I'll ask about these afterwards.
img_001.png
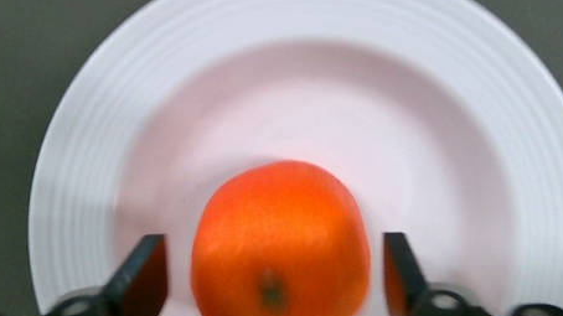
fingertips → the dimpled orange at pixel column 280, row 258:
20 millimetres
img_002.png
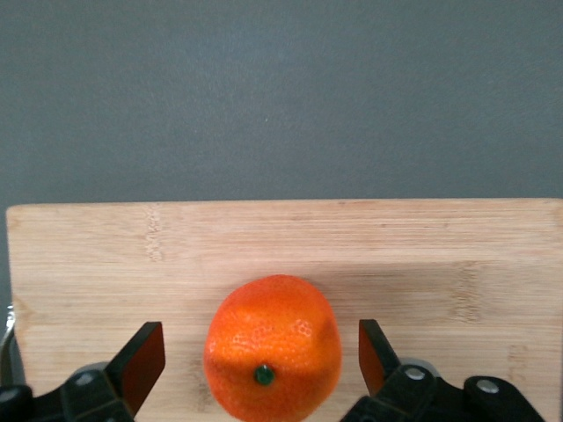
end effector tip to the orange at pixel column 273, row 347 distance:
21 millimetres
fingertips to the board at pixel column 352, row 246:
74 millimetres
